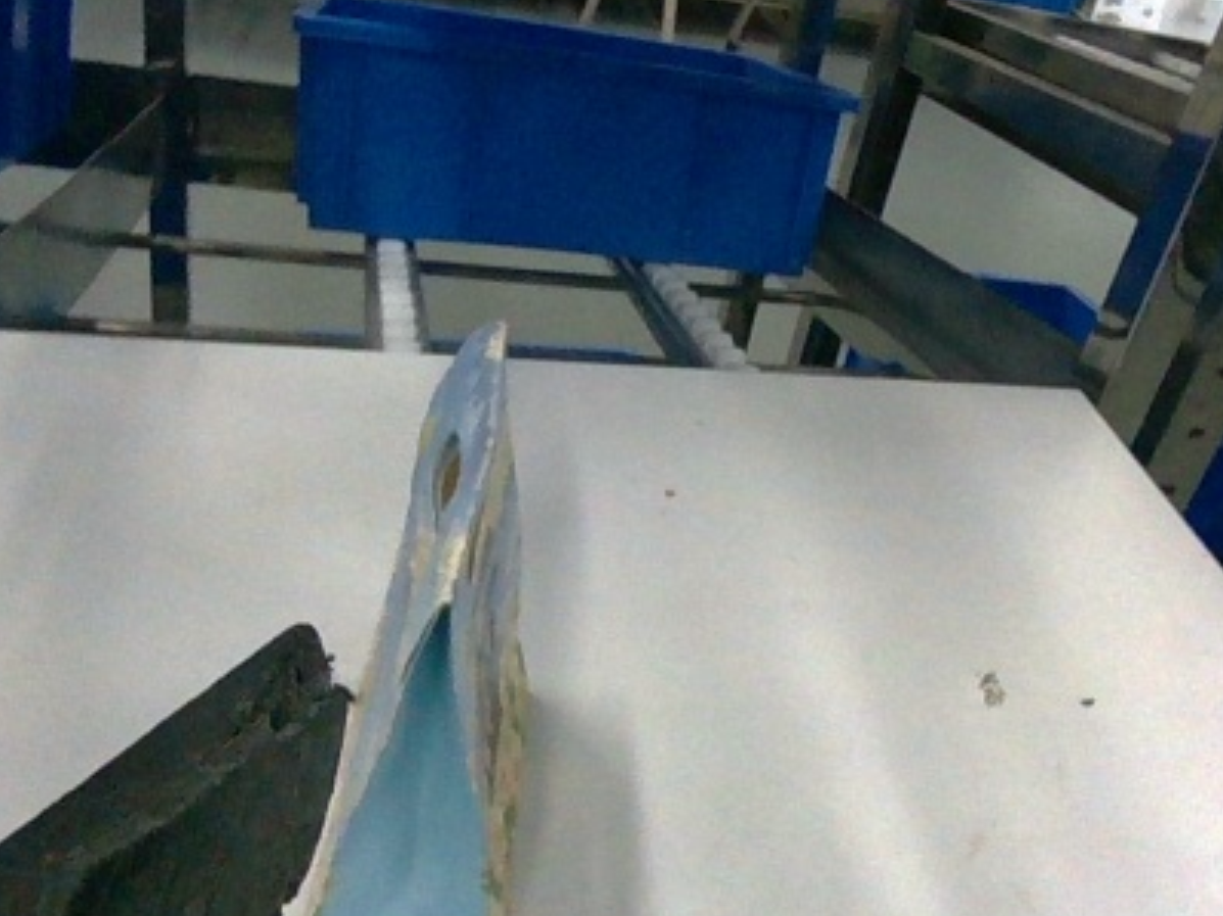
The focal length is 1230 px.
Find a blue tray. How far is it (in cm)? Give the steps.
Position in the image: (452, 124)
Endpoints: (297, 107), (823, 172)
Span in the image = sqrt((823 - 297)^2 + (172 - 107)^2) = 530 px
Actual span: about 44.8 cm
Distance from the camera = focal length * actual span / span in the image = 1230 * 44.8 / 530 = 104.0 cm
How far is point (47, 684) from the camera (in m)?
0.415
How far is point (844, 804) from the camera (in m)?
0.442
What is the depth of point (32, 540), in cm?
46.9
